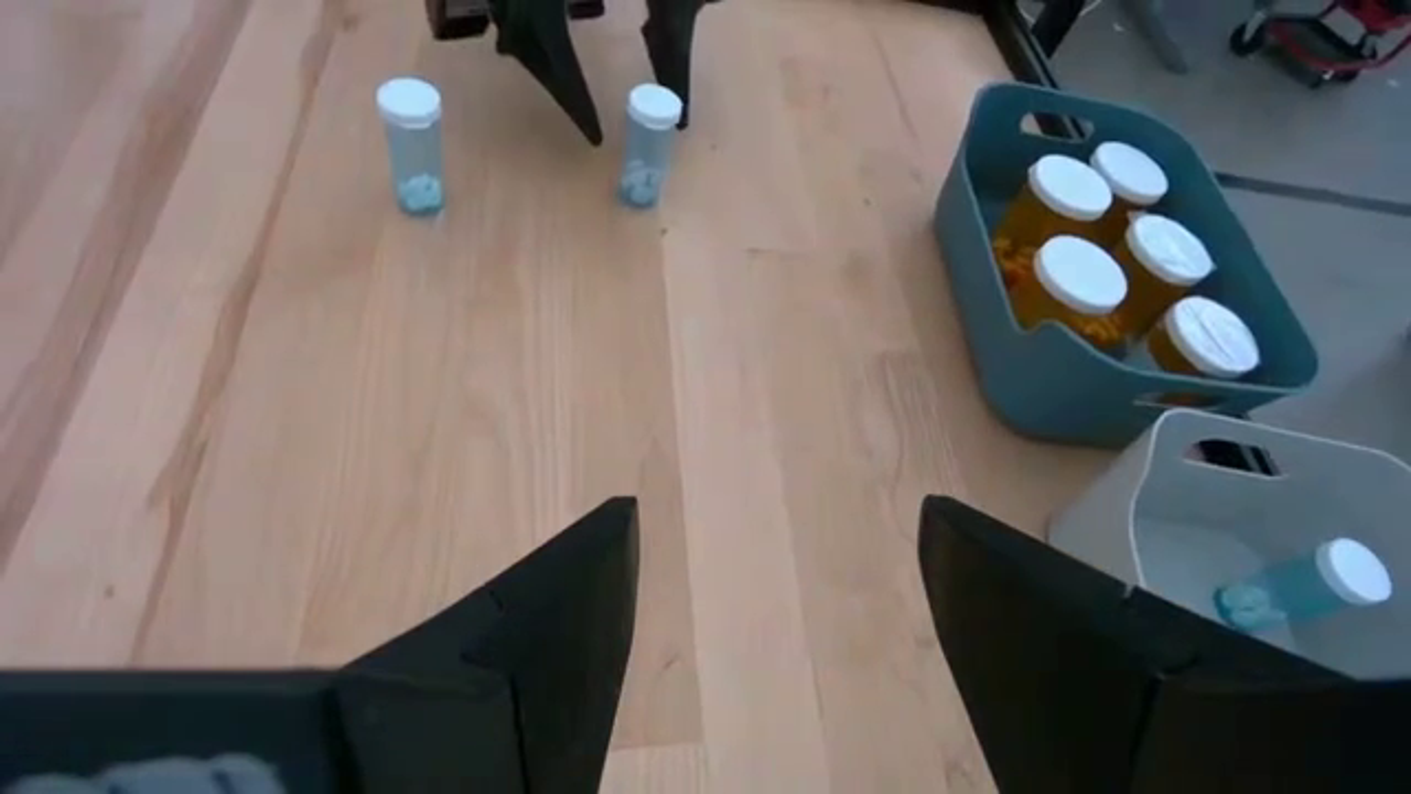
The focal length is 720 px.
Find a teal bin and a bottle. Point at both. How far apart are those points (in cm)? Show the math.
Teal bin: pixel (1065, 393), depth ≈ 32.6 cm
Bottle: pixel (408, 98), depth ≈ 31.3 cm
Gap across the image ≈ 32.3 cm
Depth gap = 32.6 - 31.3 = 1.3 cm
Distance = √(gap across the image² + depth gap²) = √(32.3² + 1.3²) = 32.3 cm
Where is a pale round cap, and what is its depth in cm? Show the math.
Pixel: (1081, 274)
Edges: (1047, 242), (1112, 308)
Size in pixels = √((1112 - 1047)² + (308 - 242)²) = 93 px
True size ≈ 4.4 cm
Depth = focal length · true size / size in pixels = 720 · 4.4 / 93 = 34.1 cm
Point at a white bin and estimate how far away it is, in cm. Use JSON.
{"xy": [1182, 521], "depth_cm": 35.8}
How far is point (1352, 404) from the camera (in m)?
1.79
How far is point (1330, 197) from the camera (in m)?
2.37
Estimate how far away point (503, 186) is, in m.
0.38
